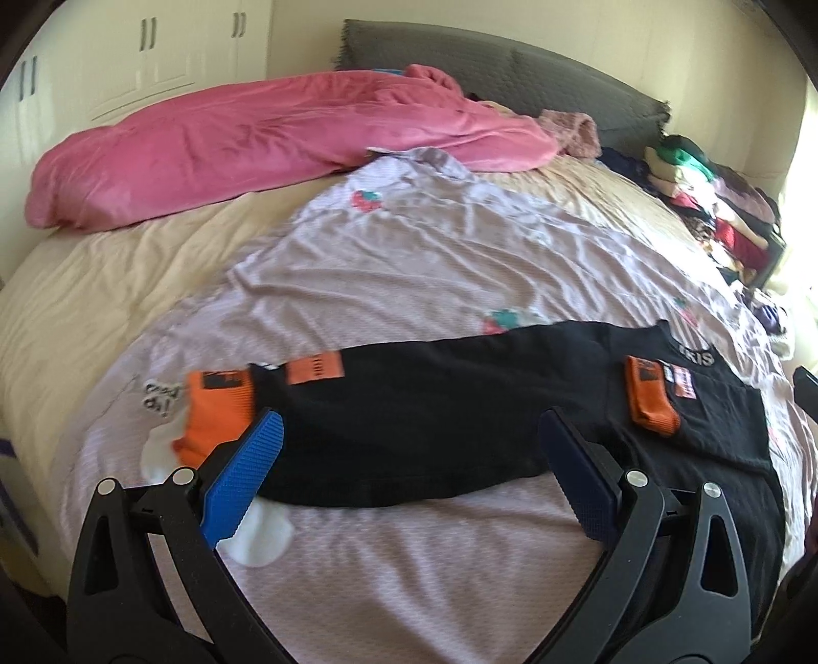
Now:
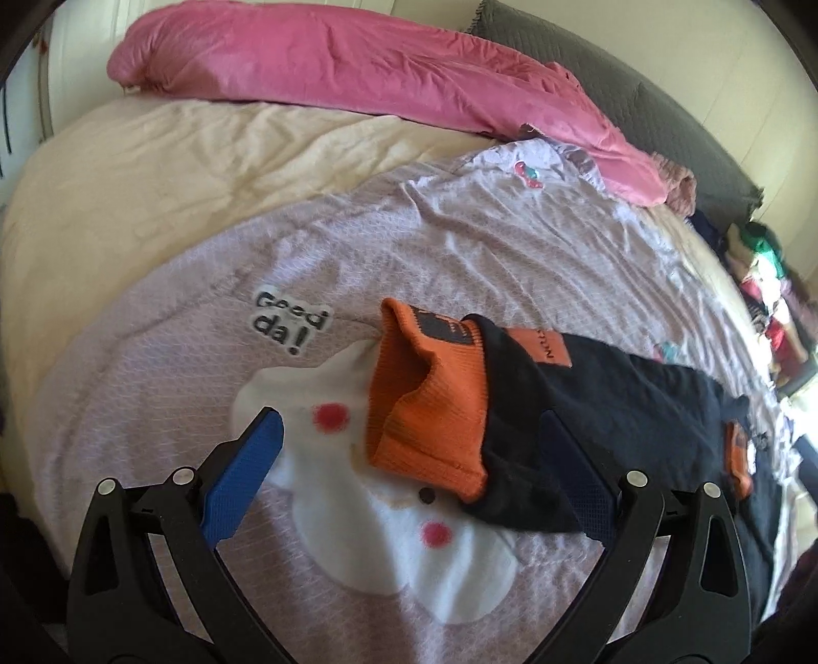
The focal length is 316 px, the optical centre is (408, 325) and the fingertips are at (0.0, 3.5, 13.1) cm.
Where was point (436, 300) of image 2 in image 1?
[243, 356]
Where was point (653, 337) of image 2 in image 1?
[481, 312]
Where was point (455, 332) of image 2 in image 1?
[230, 380]
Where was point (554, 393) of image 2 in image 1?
[301, 404]
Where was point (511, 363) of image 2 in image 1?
[269, 391]
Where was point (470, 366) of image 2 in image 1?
[240, 400]
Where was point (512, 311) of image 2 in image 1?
[299, 346]
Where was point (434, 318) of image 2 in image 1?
[216, 376]
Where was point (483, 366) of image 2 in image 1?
[249, 398]
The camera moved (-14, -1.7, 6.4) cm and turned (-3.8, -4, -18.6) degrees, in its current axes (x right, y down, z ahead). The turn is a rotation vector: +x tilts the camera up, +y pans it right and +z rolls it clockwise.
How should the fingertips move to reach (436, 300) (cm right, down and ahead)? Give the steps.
Same point in image 1: (243, 356)
Lens distortion: too large to triangulate
Depth by eye ≈ 18.7 cm
Right of the camera = (x - centre x) × depth / focal length = (436 - 408) × 18.7 / 316 = 1.7 cm
Down from the camera = (y - centre y) × depth / focal length = (300 - 325) × 18.7 / 316 = -1.5 cm
From the fingertips = (right, down, depth) - fingertips = (1.7, -1.5, 18.7) - (0.0, 3.5, 13.1) = (1.7, -5.0, 5.6) cm
Between the fingers? no
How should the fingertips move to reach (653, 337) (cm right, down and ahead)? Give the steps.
Same point in image 1: (481, 312)
Lens distortion: too large to triangulate
Depth by eye ≈ 23.9 cm
Right of the camera ≈ 23.9 cm
Down from the camera ≈ 1.1 cm
From the fingertips = (right, down, depth) - fingertips = (23.9, 1.1, 23.9) - (0.0, 3.5, 13.1) = (23.9, -2.4, 10.8) cm
Between the fingers? no
